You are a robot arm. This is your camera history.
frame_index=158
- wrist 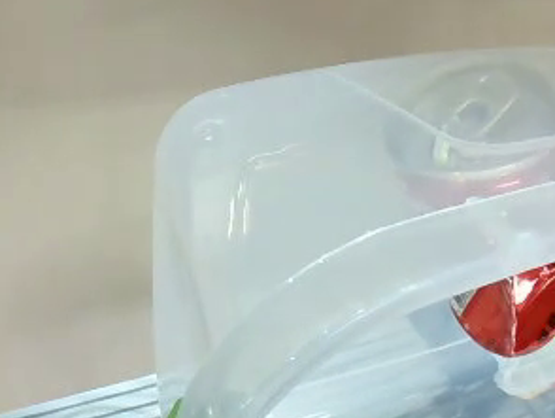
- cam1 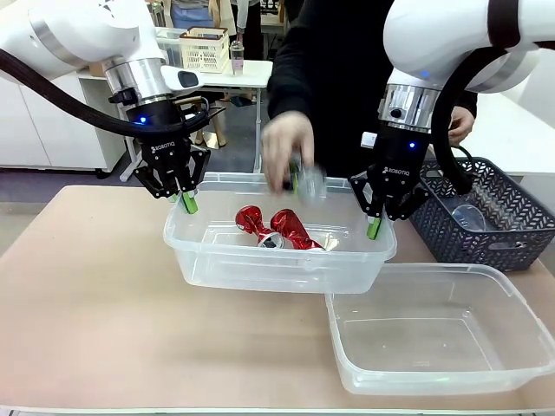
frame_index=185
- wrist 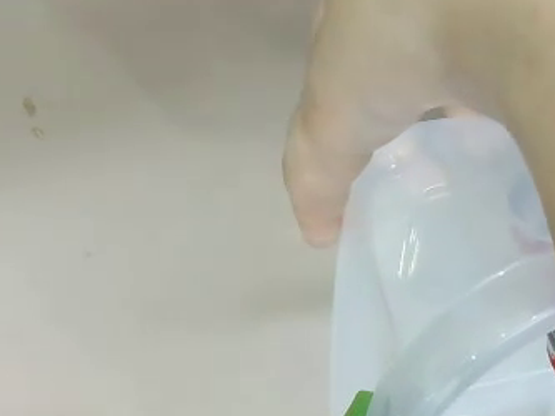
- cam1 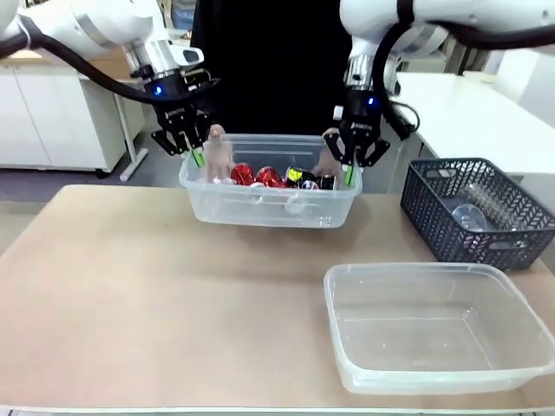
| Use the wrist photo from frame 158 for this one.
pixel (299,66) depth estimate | 34.1 cm |
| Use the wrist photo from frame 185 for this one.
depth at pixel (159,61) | 27.6 cm |
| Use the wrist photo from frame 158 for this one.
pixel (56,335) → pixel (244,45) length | 20.0 cm |
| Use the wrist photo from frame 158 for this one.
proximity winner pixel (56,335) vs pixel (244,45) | Pixel (244,45) |
